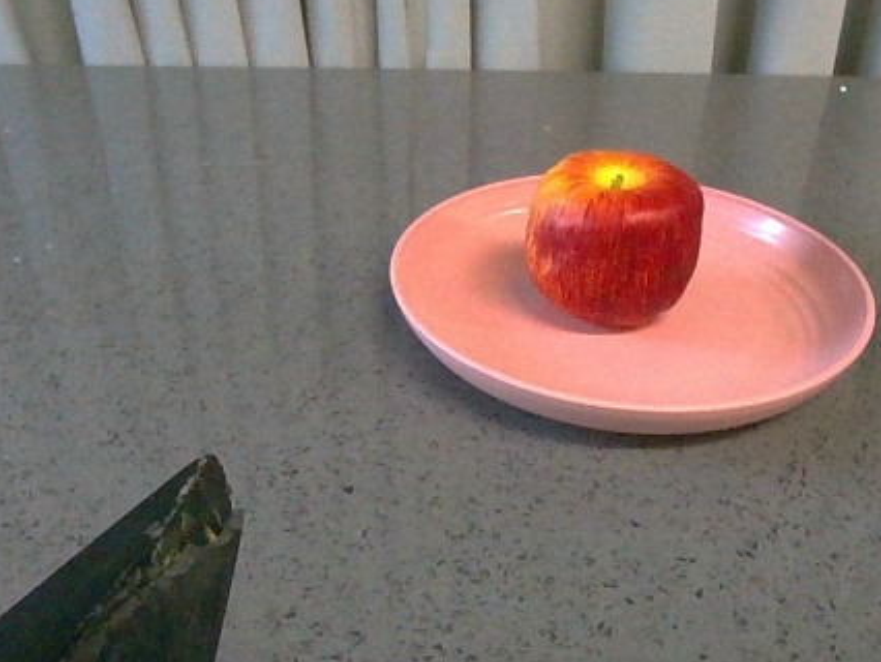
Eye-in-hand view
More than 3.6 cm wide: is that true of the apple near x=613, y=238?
yep
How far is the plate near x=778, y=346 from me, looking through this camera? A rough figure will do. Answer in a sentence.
That's 33 cm.
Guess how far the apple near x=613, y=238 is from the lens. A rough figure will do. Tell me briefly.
About 31 cm from the camera.
